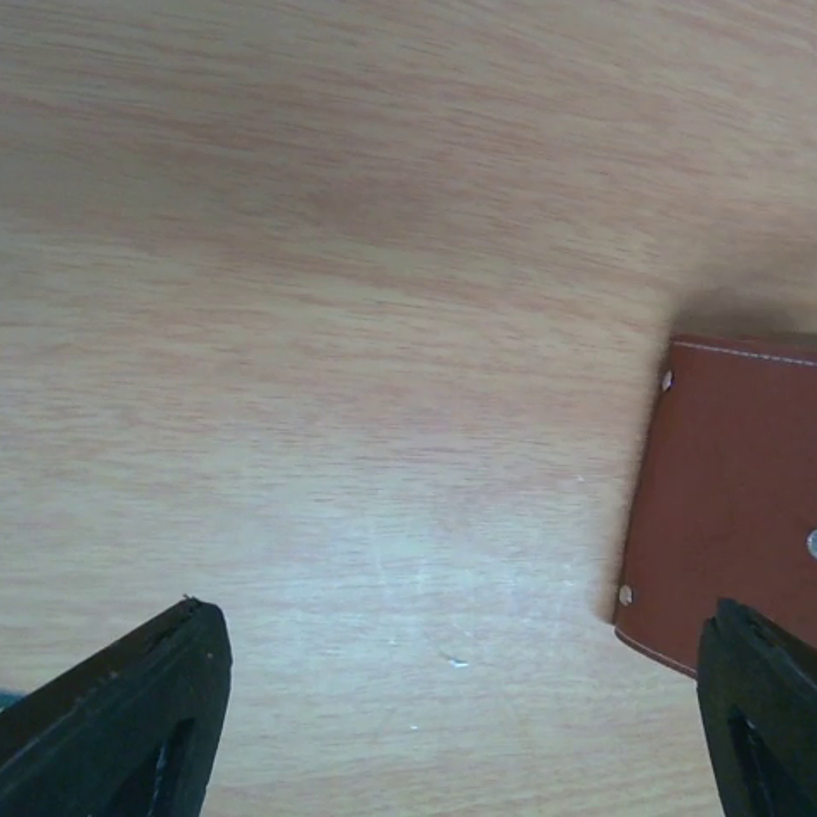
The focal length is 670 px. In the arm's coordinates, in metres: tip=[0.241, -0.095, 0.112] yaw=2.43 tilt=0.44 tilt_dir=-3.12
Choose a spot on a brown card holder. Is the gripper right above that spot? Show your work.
Brown card holder: at (792, 460)
Spot straight below the gripper: (348, 462)
Error right in the image: about 0.119 m
Error up in the image: about 0.002 m
Image right, in the arm's axes = (cos(yaw), sin(yaw)) = (cos(2.43), sin(2.43)) = (-0.757, 0.653)
Image up, in the arm's axes = (-sin(yaw), cos(yaw)) = (-0.653, -0.757)
Move = error right * image right + error up * image up = 0.119 * (-0.757, 0.653) + 0.002 * (-0.653, -0.757) = (-0.091, 0.076) m
New position = tip + move = (0.241, -0.095) + (-0.091, 0.076) = (0.150, -0.019) m
Length of the move = sqrt((-0.091)^2 + 0.076^2) = 0.119 m
Lined up (within 0.02 m)? 0.119 >= 0.02, so no
